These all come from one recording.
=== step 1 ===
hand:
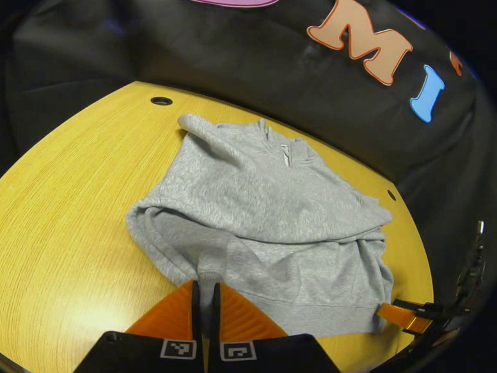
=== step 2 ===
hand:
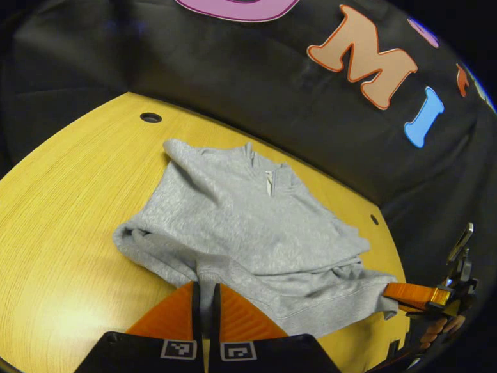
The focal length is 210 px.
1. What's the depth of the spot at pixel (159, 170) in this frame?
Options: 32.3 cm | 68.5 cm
32.3 cm
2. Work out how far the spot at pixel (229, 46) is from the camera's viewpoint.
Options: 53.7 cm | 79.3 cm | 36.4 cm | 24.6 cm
36.4 cm
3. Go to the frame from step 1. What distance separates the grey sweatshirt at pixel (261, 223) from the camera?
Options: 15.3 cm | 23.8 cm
23.8 cm
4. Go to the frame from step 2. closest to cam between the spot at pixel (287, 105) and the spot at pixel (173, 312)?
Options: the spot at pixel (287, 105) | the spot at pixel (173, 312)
the spot at pixel (173, 312)
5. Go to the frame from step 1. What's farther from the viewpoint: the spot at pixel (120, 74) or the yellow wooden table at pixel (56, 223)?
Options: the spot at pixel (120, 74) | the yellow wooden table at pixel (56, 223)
the spot at pixel (120, 74)
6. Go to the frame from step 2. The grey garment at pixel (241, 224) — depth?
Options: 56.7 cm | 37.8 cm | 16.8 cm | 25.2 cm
25.2 cm
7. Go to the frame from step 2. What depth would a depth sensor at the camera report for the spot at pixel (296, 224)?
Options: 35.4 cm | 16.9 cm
35.4 cm
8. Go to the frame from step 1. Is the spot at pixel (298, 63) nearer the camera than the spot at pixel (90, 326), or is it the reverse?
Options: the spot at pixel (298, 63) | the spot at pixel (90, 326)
the spot at pixel (90, 326)
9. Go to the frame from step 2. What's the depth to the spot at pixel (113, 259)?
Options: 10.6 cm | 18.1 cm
18.1 cm
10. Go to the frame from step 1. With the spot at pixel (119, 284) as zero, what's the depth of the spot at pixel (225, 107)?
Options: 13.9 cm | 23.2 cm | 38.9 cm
38.9 cm
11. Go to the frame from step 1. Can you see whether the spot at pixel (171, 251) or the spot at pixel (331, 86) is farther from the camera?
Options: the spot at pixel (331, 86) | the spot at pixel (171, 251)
the spot at pixel (331, 86)
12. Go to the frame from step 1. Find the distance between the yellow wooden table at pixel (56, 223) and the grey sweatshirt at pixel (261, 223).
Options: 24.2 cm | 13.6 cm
24.2 cm
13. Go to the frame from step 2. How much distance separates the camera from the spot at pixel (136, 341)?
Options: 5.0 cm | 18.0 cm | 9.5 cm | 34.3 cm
5.0 cm
